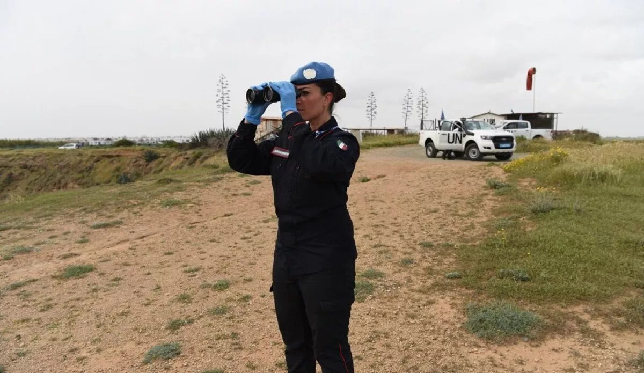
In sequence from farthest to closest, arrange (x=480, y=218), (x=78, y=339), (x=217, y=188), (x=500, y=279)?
(x=217, y=188) > (x=480, y=218) > (x=500, y=279) > (x=78, y=339)

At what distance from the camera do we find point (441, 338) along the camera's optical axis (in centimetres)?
344

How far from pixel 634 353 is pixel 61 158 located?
3812cm

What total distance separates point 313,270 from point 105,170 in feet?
99.8

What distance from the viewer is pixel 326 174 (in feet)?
6.19

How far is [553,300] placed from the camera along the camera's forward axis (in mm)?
3916

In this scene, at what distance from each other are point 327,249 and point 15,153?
4520 centimetres

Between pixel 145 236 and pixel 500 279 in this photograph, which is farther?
pixel 145 236

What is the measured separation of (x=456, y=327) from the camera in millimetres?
3590

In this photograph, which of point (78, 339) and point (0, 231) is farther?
point (0, 231)

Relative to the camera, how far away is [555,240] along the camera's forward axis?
518 cm

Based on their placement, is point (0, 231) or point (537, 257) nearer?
point (537, 257)

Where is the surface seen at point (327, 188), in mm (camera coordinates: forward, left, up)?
(2000, -22, -9)

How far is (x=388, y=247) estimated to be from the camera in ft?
19.2

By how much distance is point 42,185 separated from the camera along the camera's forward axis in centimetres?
2973

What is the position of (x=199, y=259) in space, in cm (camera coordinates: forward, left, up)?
(574, 153, -91)

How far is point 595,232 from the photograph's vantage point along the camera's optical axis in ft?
17.9

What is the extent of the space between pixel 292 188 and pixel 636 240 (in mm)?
4765

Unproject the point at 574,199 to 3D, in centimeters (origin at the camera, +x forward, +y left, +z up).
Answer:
(713, -392, -20)

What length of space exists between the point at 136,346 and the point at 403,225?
14.2 ft

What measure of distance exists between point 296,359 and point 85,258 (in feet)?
15.4

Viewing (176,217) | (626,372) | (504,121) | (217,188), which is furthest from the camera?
(504,121)

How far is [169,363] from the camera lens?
3203mm
